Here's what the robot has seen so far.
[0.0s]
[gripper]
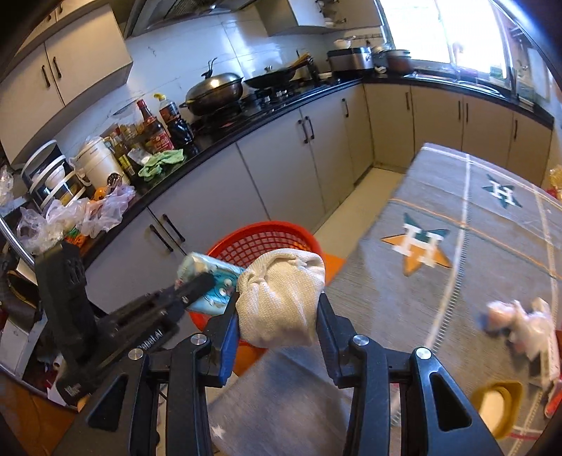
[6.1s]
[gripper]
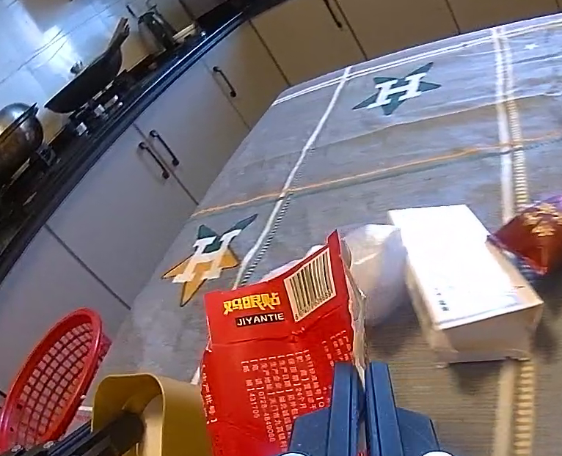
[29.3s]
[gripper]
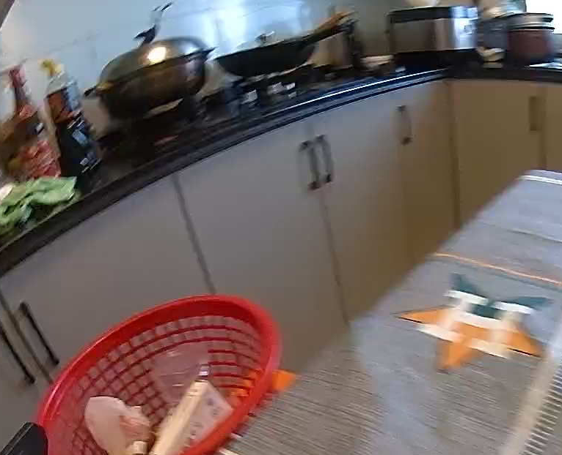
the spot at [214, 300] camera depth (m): 0.382
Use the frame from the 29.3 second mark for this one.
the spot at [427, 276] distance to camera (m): 0.342
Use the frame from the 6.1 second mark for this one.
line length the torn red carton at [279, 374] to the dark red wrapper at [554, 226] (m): 0.153
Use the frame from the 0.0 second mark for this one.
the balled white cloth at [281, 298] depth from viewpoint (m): 0.103
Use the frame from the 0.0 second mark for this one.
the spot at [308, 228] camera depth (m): 1.267
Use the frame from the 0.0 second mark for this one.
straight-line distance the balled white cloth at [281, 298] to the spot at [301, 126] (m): 1.015
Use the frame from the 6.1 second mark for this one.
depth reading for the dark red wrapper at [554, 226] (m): 0.194
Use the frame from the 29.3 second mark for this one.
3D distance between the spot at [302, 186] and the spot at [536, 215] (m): 0.755
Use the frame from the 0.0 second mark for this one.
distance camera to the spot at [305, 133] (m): 0.961
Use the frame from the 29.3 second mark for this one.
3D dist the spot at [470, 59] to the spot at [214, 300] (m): 1.640
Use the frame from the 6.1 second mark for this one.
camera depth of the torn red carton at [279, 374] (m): 0.151
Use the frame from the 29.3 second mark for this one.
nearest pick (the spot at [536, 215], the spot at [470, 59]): spot at [536, 215]
